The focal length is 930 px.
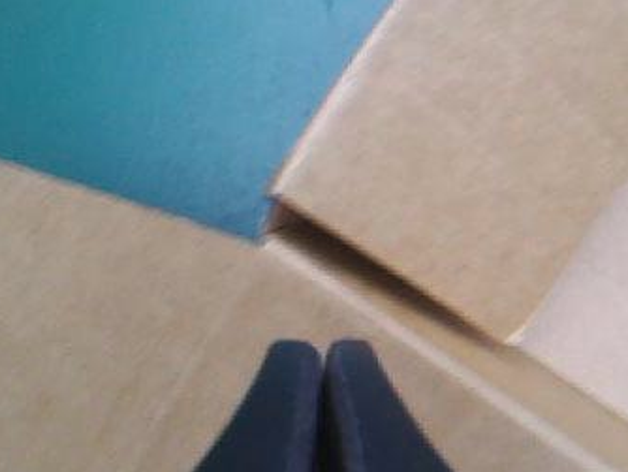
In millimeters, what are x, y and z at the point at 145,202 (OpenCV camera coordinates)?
(-58, -12, 321)

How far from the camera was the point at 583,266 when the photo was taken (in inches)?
12.17

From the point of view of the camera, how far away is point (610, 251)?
0.308 metres

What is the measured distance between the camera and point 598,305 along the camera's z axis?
12.12 inches

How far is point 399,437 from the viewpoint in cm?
9.5

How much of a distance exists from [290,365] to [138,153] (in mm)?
225

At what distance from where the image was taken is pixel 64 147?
0.325 meters

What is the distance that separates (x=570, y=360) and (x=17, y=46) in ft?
0.718

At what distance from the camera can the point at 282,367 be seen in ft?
0.360

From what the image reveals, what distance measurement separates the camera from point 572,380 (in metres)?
0.307

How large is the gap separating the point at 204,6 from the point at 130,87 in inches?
1.52

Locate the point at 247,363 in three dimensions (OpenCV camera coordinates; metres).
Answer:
(-0.018, 0.034, 0.248)

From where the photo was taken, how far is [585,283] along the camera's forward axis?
1.012 ft

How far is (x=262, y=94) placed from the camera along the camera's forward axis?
1.051 feet

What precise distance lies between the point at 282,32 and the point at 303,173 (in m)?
0.100

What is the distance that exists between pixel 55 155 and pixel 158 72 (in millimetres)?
46

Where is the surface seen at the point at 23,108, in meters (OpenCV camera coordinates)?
(-0.103, -0.045, 0.327)
